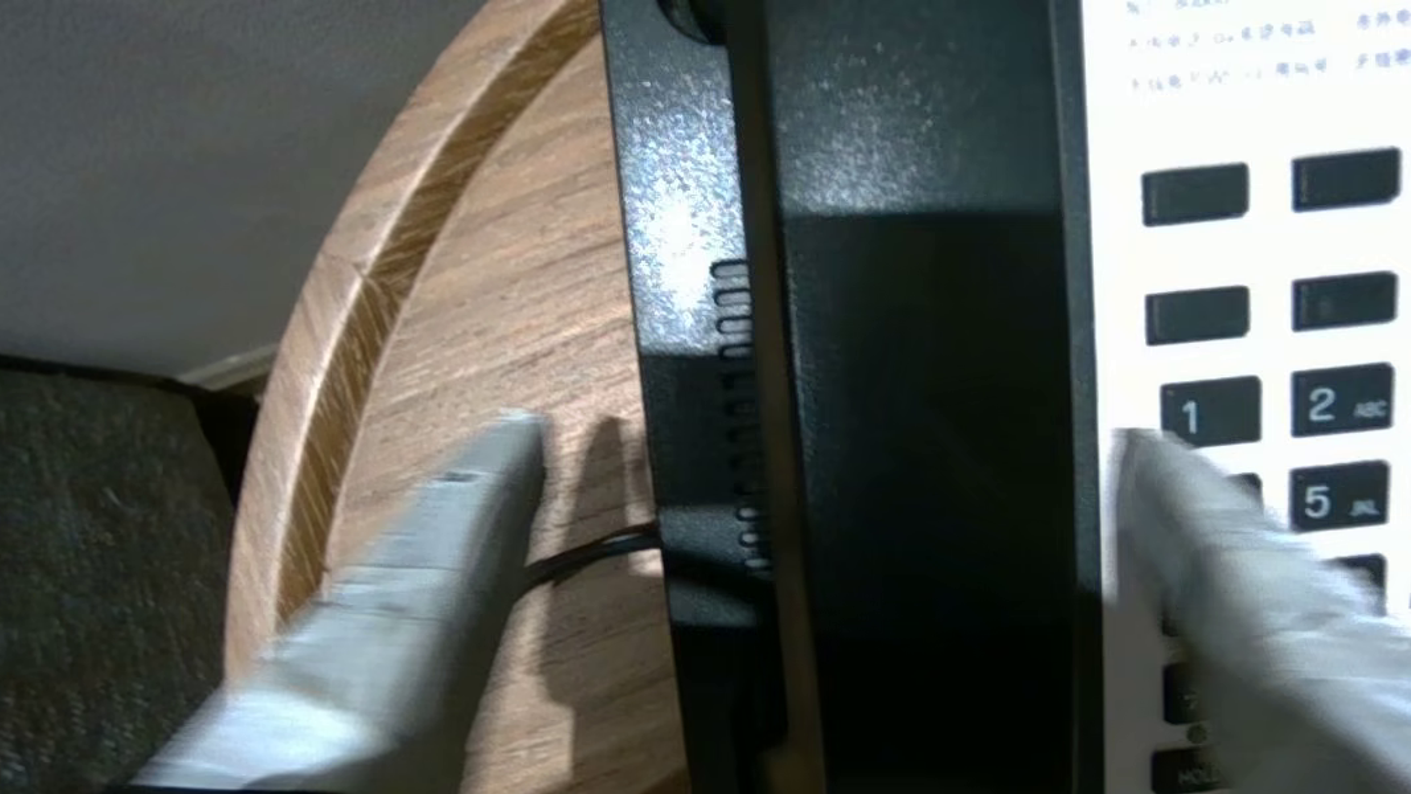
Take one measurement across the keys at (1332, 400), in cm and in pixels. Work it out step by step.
Physical size: about 1.5 cm
Edges: (1292, 405), (1391, 395)
Size in pixels = sqrt((1391 - 1292)^2 + (405 - 395)^2) = 100 px
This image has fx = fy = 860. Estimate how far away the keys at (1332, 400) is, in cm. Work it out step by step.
Distance = focal length * physical size / size in pixels = 860 * 1.5 / 100 = 12.9 cm
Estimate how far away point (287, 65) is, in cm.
35.3
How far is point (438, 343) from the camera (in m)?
0.183
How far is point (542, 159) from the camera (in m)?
0.180
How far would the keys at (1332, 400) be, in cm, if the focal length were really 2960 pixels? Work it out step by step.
Distance = focal length * physical size / size in pixels = 2960 * 1.5 / 100 = 44.4 cm
